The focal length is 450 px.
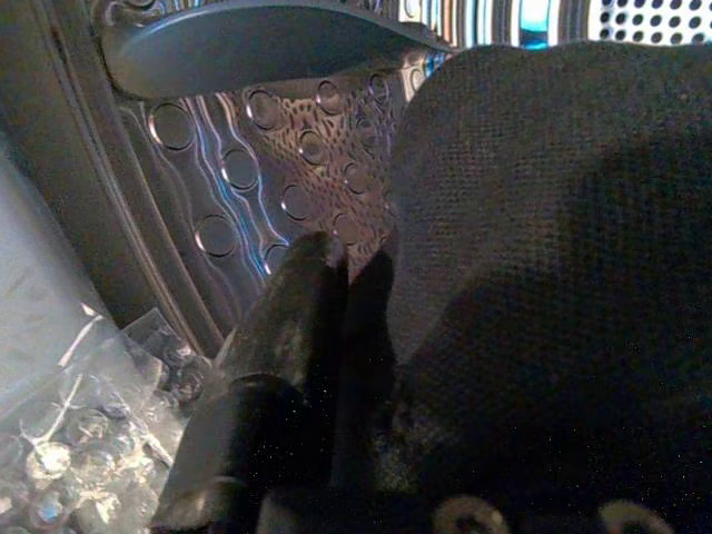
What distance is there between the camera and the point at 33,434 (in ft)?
0.351

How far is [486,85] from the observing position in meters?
0.069

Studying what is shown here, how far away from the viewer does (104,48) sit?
0.617 ft

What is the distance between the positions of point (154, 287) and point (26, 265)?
0.184ft

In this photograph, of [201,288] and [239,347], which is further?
[201,288]

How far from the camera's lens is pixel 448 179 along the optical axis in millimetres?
68

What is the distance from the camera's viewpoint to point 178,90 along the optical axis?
21.7cm

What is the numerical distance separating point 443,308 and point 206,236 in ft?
0.614

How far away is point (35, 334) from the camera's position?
5.08 inches

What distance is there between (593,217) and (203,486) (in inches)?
2.44

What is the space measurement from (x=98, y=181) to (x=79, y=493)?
0.411 ft

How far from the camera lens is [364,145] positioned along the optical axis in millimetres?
355

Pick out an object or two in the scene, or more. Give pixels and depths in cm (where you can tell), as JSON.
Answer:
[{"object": "dark knitted cloth", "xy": [534, 223], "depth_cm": 5.6}, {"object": "dimpled drum wall", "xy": [255, 145]}]

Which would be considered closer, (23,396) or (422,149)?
(422,149)

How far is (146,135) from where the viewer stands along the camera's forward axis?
21.0 cm

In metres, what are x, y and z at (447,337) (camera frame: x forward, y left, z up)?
(0.061, -0.013, -0.011)

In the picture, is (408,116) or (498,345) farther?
(408,116)

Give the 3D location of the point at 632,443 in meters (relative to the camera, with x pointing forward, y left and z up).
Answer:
(0.057, -0.036, -0.024)
